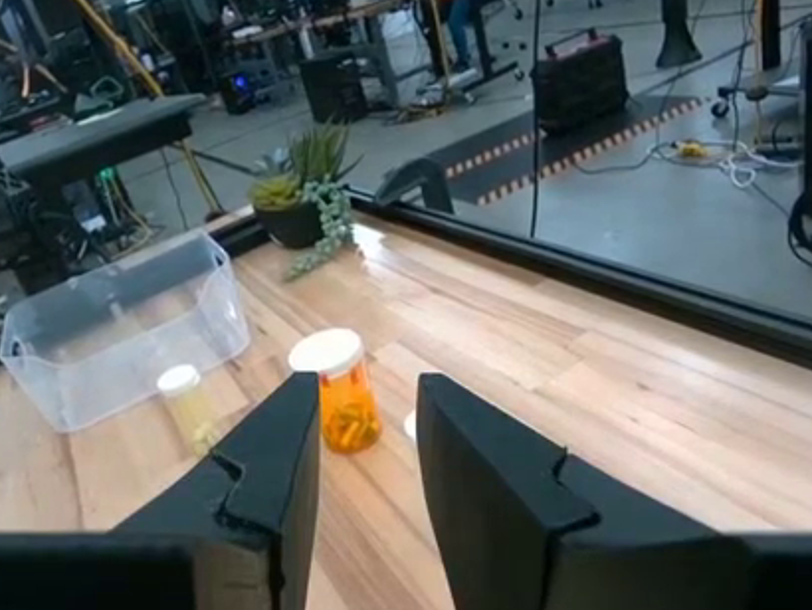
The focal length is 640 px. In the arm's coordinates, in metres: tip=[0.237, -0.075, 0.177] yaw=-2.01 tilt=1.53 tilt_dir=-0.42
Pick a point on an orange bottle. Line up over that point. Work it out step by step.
Orange bottle: at (325, 355)
Where the gripper would land: below the picture
Gap right in the picture ≈ -0.044 m
Gap up in the picture ≈ 0.247 m
Picture right, in the arm's axes = (cos(yaw), sin(yaw)) = (cos(-2.01), sin(-2.01)) = (-0.425, -0.905)
Picture up, in the arm's axes = (-sin(yaw), cos(yaw)) = (0.905, -0.425)
Move = gap right × picture right + gap up × picture up = -0.044 × (-0.425, -0.905) + 0.247 × (0.905, -0.425) = (0.242, -0.065) m
Goal = tip + move = (0.237, -0.075) + (0.242, -0.065) = (0.479, -0.140) m
Length of the move = √(0.242² + (-0.065)²) = 0.251 m
Already lined up (within 0.02 m)? 0.251 ≥ 0.02, so no
